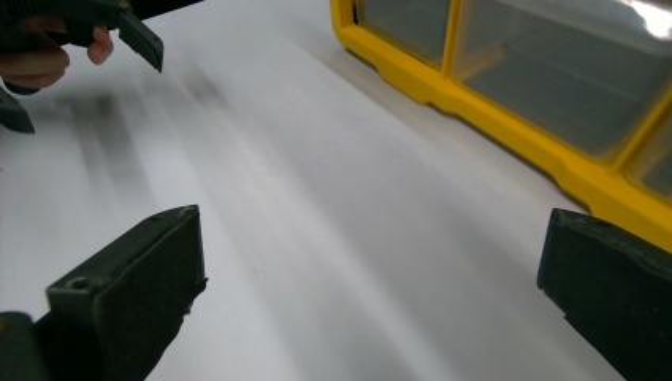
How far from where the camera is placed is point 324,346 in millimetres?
163

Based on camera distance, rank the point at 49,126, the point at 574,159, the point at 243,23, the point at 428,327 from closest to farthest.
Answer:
the point at 428,327 < the point at 574,159 < the point at 49,126 < the point at 243,23

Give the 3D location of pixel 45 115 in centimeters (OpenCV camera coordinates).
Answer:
(-27.5, -7.1, 32.3)

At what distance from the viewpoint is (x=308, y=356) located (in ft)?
0.528

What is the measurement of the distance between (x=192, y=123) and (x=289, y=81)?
0.305ft

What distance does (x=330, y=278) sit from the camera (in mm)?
185

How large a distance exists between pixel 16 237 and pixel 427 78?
0.304m

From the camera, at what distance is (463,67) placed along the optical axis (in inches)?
9.20

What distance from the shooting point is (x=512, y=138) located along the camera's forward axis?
0.217 metres

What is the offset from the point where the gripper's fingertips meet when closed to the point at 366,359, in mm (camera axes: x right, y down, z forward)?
(6, 71, 45)

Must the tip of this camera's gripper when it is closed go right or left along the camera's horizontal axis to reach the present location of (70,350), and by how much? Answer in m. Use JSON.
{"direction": "left", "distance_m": 0.051}

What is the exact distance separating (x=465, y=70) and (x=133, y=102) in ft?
0.962

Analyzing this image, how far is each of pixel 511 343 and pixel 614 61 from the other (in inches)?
5.49

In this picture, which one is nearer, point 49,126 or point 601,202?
point 601,202

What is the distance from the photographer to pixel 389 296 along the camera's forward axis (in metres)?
0.176

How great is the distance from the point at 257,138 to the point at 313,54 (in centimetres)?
12.8

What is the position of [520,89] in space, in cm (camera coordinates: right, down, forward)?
(11.1, -6.0, 20.6)

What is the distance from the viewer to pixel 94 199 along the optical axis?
0.245 m

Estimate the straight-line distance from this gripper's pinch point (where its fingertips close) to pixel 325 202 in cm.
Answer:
10.8

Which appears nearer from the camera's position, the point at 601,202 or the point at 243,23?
the point at 601,202

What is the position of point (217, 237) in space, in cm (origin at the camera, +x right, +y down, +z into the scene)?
(-7.2, 2.9, 21.1)

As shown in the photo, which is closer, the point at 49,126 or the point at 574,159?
the point at 574,159

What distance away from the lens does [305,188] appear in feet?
0.754

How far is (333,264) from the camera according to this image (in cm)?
19.1

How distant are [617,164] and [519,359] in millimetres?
111

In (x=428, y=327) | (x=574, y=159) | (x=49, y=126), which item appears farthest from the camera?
(x=49, y=126)

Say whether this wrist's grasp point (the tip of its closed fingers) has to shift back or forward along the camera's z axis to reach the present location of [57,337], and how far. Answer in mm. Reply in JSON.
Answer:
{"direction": "back", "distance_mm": 59}
